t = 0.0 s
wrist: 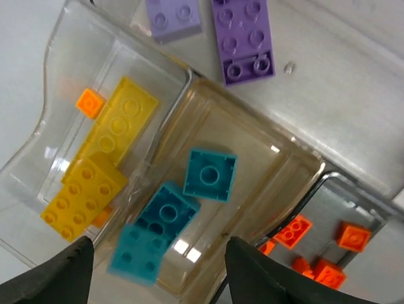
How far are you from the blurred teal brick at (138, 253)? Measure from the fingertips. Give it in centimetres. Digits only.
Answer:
8.6
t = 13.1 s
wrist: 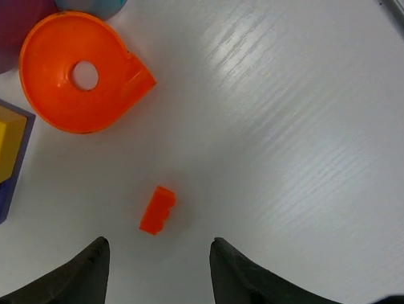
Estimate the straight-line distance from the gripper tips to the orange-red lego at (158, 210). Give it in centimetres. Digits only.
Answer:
2.1
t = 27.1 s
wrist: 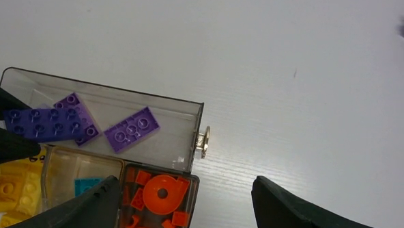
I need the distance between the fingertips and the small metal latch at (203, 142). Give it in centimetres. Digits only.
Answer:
16.9
